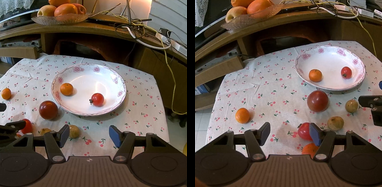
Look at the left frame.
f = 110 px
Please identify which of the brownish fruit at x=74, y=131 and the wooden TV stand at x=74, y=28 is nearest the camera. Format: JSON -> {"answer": "brownish fruit"}
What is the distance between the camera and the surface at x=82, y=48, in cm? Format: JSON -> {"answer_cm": 45.4}
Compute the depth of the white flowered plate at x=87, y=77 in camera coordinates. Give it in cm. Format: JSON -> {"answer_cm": 30.4}
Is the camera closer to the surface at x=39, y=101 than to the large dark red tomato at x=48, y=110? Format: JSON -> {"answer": false}
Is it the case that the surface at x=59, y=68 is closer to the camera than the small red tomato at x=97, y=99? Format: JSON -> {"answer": false}
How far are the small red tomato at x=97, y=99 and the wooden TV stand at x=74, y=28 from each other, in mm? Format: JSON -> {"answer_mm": 259}
